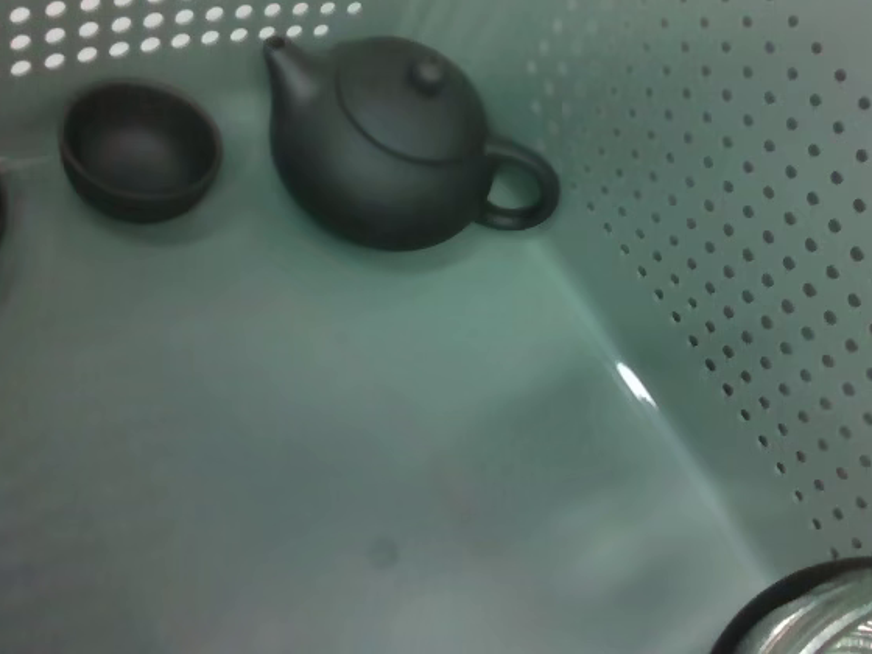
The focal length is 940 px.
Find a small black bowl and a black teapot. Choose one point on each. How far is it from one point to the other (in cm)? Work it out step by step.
Small black bowl: at (142, 151), depth ≈ 30.8 cm
Black teapot: at (388, 151), depth ≈ 30.2 cm
Offset across the image ≈ 8.0 cm
Depth offset = 30.8 − 30.2 = 0.6 cm
Distance = √(offset across the image² + depth offset²) = √(8.0² + 0.6²) = 8.0 cm
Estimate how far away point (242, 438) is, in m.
0.286
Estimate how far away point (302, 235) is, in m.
0.330
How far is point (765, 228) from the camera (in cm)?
29.2
